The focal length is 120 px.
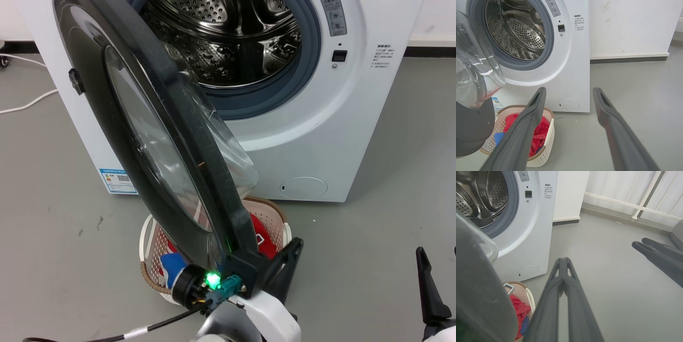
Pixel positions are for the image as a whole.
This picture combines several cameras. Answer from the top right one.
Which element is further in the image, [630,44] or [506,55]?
[630,44]

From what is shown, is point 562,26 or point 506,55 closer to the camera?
point 562,26

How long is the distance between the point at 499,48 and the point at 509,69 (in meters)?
0.119

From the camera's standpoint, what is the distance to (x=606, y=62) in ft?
3.617

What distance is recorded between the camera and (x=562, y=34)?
425 mm

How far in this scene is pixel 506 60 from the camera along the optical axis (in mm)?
549

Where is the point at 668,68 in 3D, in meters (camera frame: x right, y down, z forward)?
(0.790, -0.137, 0.942)

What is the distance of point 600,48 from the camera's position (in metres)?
1.024

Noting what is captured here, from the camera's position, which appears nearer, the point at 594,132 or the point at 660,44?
the point at 594,132

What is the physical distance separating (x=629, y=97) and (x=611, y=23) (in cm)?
56.4

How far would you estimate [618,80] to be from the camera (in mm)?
917

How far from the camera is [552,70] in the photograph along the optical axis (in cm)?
53.2

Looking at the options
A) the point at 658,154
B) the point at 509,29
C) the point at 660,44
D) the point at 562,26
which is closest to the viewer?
the point at 562,26

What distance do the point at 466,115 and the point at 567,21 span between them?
37.6 cm

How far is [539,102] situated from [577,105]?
56.4 cm

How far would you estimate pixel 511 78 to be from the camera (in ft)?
1.927

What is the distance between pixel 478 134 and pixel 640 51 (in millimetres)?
1168

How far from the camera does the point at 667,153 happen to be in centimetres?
50.3

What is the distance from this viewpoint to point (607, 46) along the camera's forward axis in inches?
39.75

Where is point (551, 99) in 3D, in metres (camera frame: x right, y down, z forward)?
(-0.095, 0.073, 0.633)

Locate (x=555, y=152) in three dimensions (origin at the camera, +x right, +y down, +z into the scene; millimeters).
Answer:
(-68, 312, 560)

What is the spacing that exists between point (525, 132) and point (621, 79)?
945 mm

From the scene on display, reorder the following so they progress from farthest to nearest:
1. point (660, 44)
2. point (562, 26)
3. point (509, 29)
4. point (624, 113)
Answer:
point (660, 44)
point (509, 29)
point (624, 113)
point (562, 26)
